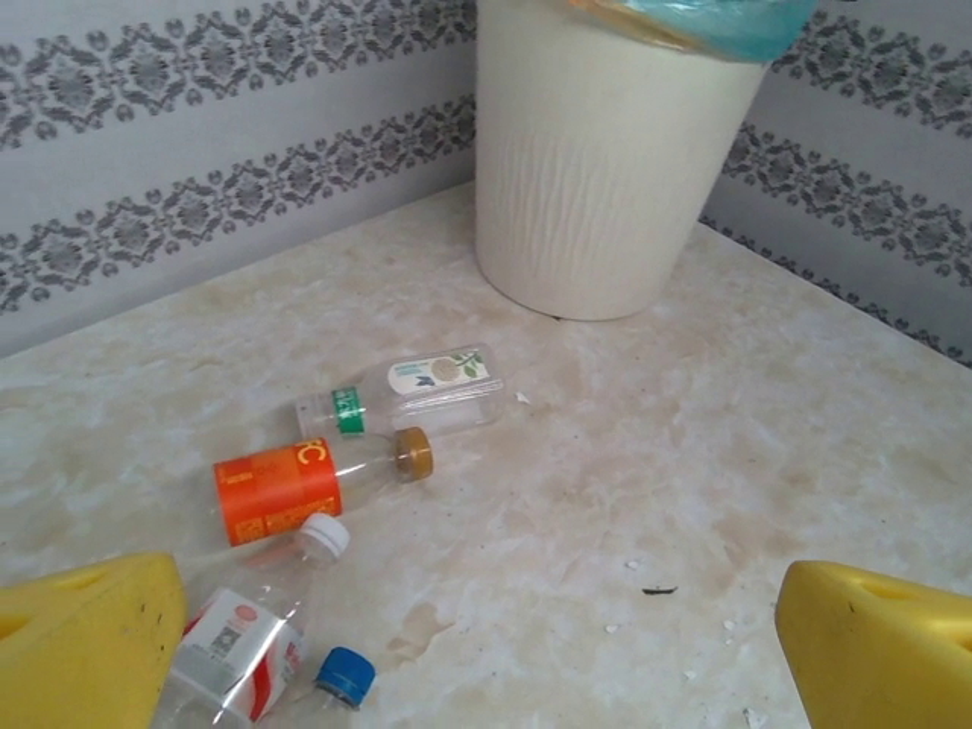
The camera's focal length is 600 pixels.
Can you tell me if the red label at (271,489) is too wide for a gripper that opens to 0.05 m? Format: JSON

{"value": true}

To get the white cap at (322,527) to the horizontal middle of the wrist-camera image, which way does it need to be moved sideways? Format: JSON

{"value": "right"}

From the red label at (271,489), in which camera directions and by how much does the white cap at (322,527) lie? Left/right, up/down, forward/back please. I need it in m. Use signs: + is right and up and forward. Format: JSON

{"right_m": 0.035, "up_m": -0.024, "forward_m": -0.005}

